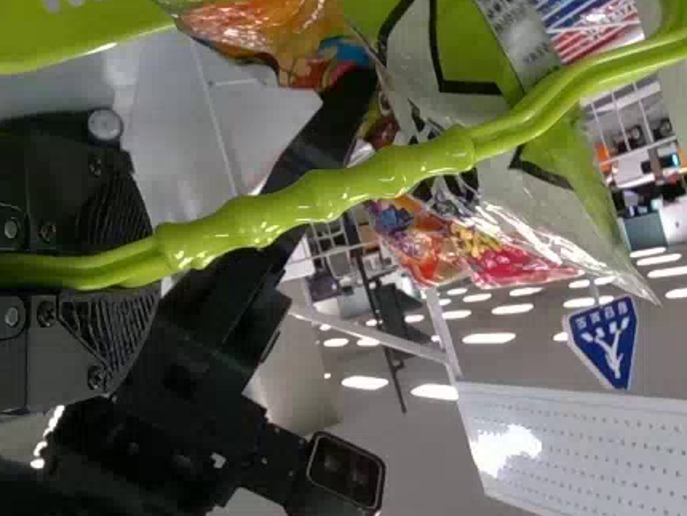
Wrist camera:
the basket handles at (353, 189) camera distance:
0.137 m
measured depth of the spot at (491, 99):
0.155 m
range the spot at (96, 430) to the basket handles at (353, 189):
0.191 m
